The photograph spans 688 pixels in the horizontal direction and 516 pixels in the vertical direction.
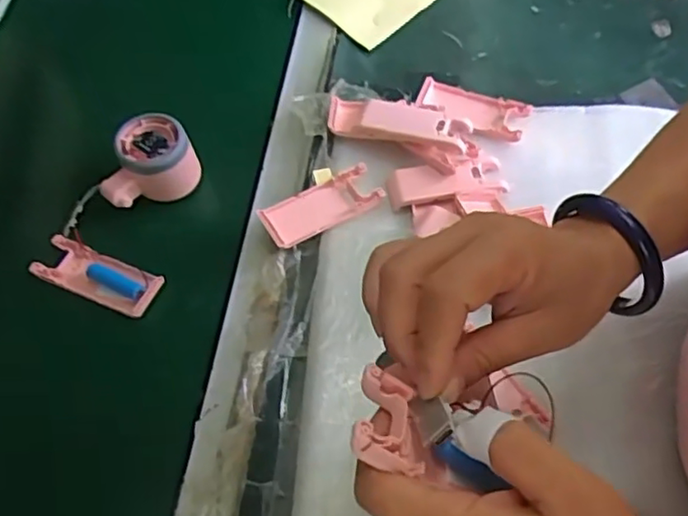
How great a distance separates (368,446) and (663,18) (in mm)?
651

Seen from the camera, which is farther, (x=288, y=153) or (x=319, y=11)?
(x=319, y=11)

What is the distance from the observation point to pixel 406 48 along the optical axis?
68.2 cm

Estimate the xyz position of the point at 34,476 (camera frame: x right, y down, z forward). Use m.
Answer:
(-0.251, 0.181, 0.548)

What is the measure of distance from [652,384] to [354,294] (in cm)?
24.9

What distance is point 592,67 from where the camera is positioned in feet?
2.151

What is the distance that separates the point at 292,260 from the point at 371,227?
73 millimetres

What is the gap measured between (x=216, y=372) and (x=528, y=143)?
13.61 inches

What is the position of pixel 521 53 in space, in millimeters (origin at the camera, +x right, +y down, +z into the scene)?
(186, -212, 668)

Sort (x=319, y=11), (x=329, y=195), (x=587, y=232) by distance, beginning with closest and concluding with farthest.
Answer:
(x=587, y=232) → (x=329, y=195) → (x=319, y=11)

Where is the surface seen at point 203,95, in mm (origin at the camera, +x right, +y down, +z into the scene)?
(-162, -190, 810)

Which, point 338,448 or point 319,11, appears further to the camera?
point 319,11

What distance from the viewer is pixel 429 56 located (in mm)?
669

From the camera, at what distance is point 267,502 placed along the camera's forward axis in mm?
454

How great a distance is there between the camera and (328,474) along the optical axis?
0.461 m

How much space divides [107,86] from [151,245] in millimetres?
275

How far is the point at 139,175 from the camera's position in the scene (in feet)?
1.896

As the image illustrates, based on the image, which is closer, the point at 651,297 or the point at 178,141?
the point at 651,297

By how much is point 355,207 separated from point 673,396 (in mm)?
306

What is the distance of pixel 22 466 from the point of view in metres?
0.550

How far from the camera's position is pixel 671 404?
0.458 meters

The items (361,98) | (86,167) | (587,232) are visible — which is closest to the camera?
(587,232)

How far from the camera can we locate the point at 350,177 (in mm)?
575
